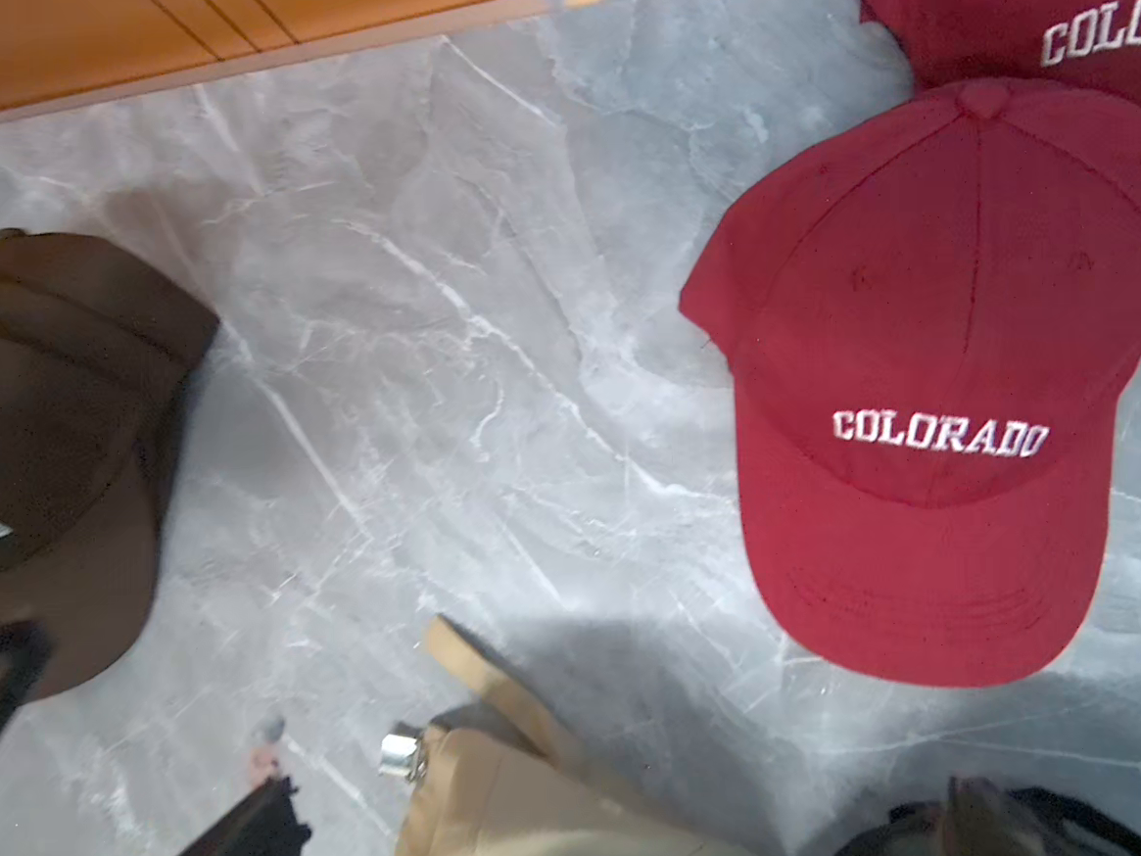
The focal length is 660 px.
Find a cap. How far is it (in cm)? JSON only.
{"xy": [937, 290], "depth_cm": 22.9}
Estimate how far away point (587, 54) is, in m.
0.420
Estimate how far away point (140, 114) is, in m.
0.516
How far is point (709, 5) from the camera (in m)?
0.404
